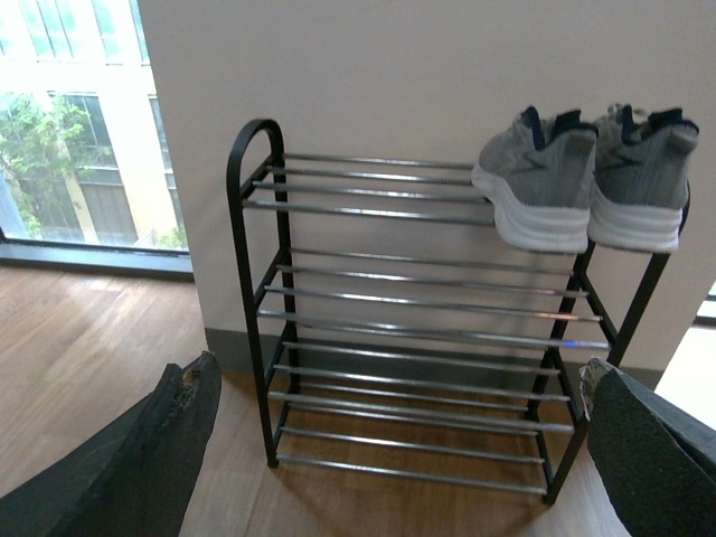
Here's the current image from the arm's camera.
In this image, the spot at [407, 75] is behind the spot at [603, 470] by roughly 44.2 centimeters.
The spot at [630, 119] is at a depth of 37.9 centimeters.
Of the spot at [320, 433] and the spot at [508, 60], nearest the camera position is the spot at [508, 60].
